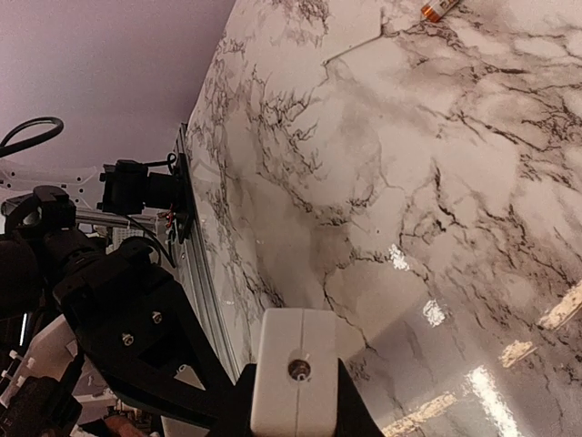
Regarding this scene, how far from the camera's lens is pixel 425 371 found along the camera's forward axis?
119 mm

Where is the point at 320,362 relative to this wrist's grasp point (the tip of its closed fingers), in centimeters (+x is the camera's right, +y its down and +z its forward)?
(0.6, -1.6, -2.5)

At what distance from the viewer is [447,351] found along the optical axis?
0.11 meters

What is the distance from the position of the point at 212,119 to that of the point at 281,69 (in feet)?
0.68

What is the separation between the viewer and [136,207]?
0.48 metres

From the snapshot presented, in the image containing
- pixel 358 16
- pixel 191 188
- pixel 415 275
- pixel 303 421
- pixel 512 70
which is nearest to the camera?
pixel 303 421

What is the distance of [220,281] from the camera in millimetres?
337

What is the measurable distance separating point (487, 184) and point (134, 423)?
3.851 ft

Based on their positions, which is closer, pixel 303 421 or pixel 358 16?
pixel 303 421

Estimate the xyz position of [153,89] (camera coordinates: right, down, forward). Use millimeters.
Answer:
(-279, -269, 593)

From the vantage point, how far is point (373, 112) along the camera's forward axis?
0.17m

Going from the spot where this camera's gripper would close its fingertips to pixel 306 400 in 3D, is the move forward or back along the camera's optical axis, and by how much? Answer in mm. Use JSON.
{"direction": "back", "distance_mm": 31}

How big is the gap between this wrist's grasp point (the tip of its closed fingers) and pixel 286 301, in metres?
0.13

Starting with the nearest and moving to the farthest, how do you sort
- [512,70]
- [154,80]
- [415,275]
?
[512,70] < [415,275] < [154,80]

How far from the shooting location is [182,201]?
49.6 centimetres

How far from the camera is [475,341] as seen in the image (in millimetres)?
102

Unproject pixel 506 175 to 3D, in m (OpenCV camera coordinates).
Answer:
(0.086, -0.016, 0.100)

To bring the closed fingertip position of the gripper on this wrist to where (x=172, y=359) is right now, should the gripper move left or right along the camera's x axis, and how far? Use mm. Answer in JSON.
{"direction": "left", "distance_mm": 66}

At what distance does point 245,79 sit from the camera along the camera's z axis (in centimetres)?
35.1

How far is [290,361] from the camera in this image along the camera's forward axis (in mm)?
69

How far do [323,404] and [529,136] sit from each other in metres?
0.12

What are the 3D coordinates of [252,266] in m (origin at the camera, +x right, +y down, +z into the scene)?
(-0.028, 0.044, 0.274)

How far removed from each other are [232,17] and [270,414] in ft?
1.86

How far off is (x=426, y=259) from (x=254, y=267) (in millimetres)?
170

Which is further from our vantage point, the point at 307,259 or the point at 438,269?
the point at 307,259

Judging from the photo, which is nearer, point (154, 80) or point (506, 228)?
point (506, 228)

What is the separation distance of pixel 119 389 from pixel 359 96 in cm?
21.7
